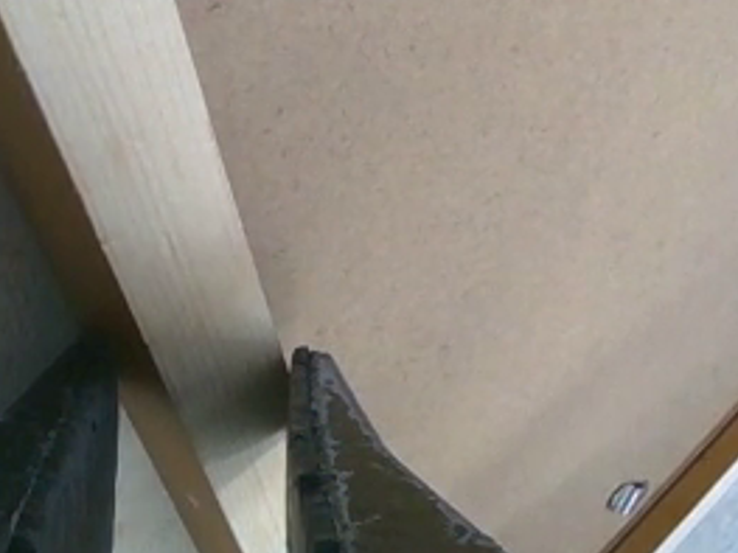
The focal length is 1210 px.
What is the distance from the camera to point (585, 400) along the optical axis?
26.3 centimetres

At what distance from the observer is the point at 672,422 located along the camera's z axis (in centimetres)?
31.9

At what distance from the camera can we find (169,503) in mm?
182

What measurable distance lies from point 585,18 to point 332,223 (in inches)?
1.98

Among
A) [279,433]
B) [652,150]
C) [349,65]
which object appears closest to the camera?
[349,65]

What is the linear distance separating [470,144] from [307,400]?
62 millimetres

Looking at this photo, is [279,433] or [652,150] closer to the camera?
[279,433]

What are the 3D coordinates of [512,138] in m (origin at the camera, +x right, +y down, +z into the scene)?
(0.021, -0.020, 0.179)

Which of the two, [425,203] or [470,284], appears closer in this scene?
[425,203]

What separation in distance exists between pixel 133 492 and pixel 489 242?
67mm

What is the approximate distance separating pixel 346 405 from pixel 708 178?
0.15 m

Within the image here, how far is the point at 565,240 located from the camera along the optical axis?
212mm

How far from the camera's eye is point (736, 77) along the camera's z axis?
227 millimetres

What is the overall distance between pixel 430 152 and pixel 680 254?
0.11 metres

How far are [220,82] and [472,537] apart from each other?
0.06 metres

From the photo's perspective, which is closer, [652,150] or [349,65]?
[349,65]

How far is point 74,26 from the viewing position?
10.2 centimetres

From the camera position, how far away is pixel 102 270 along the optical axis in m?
0.12

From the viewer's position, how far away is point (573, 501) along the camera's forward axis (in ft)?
0.97

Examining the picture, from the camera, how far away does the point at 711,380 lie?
1.066ft

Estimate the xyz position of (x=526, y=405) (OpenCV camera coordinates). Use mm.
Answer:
(30, 25, 241)

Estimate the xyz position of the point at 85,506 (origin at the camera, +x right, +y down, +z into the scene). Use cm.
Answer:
(-2.6, 2.1, 11.2)

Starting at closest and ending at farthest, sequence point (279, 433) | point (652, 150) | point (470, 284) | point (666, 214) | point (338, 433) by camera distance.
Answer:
point (338, 433), point (279, 433), point (470, 284), point (652, 150), point (666, 214)
